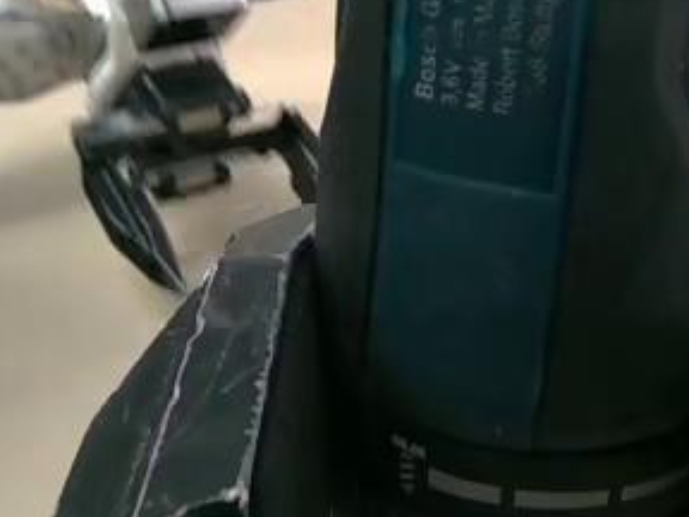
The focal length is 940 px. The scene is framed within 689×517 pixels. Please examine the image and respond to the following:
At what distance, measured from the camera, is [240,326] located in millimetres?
71

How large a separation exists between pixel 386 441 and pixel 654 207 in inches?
1.16

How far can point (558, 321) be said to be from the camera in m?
0.067

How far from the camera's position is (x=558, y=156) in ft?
0.202

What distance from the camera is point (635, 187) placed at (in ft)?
0.204

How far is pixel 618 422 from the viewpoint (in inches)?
2.81

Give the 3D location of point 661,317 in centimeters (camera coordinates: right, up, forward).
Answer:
(2.3, -0.4, 6.8)

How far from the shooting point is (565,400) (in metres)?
0.070

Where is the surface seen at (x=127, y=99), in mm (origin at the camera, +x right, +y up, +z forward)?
(-90, 67, 400)

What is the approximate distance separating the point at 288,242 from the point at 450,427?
0.070ft

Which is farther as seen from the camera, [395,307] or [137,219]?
[137,219]

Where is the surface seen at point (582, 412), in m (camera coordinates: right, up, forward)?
(0.018, -0.012, 0.071)

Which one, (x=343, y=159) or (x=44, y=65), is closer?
(x=343, y=159)

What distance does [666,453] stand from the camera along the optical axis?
0.075 metres

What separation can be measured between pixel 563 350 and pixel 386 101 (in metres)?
0.022

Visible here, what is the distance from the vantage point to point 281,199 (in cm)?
45.5

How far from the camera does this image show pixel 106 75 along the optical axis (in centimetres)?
39.2

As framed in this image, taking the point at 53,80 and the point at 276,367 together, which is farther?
the point at 53,80

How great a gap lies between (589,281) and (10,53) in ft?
1.152
